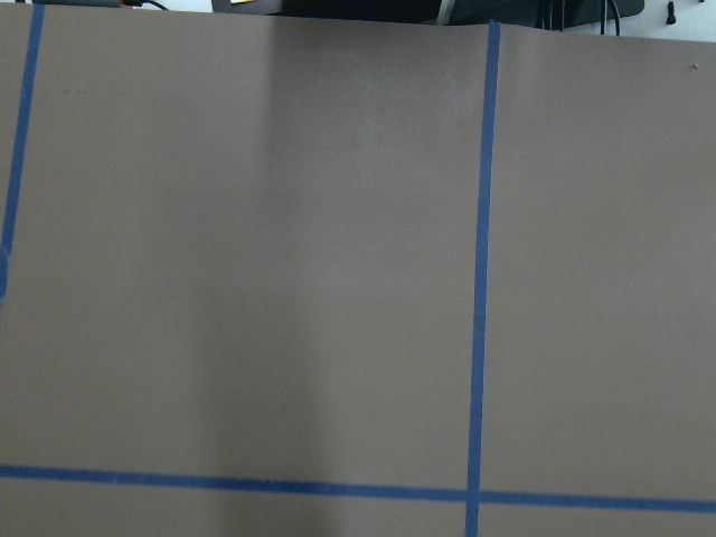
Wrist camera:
What's the 3D distance the spot at pixel [436, 60] to the spot at pixel [134, 78], in inches?
Approximately 10.3 inches.

Please report the distance between the lens and the spot at pixel [351, 299]. Measure in inches.
Approximately 16.9 inches.

Would you say the spot at pixel [436, 60] sits under 30 inches away from the camera? (yes/no)
Yes.

How far off is the spot at pixel [305, 236] from whoever took this picture, in inches?
Approximately 17.1 inches.

Is the spot at pixel [382, 470] more than 30 inches from where the picture was taken? (yes/no)
No.

depth from camera for the spot at pixel [134, 78]
Measure in inches.
Approximately 17.6 inches.

For this image, determine the depth of the spot at pixel [246, 298]. Measure in inches.
Approximately 16.8 inches.

So how far away from us is the spot at pixel [147, 284] in this picture, in inches?
Approximately 16.9 inches.

